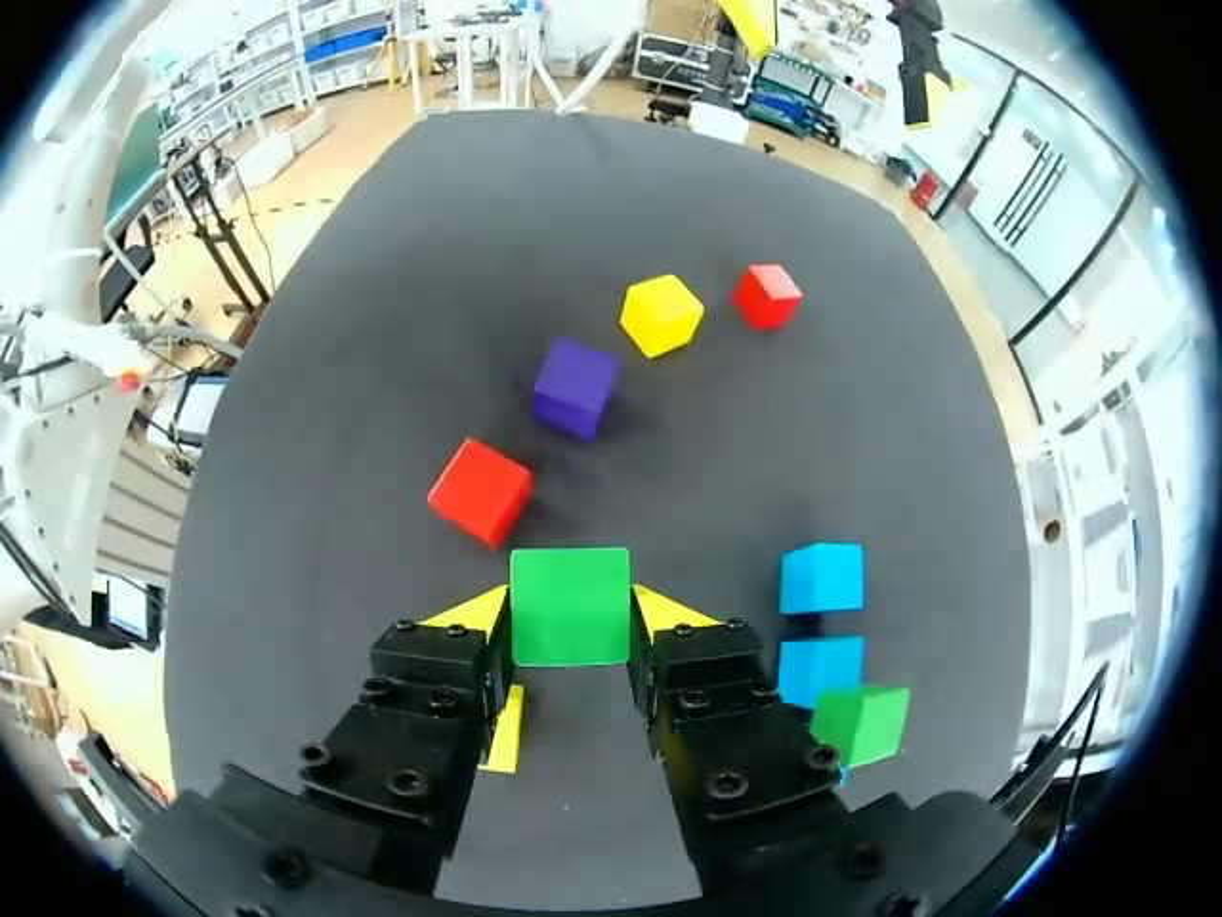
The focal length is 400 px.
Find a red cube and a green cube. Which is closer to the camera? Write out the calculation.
Red cube: at (480, 490), depth ≈ 14.6 cm
Green cube: at (569, 604), depth ≈ 9.5 cm
Compare the depths: 9.5 < 14.6
Answer: green cube
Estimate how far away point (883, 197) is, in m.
2.244
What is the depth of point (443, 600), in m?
0.155
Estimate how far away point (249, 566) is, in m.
0.144
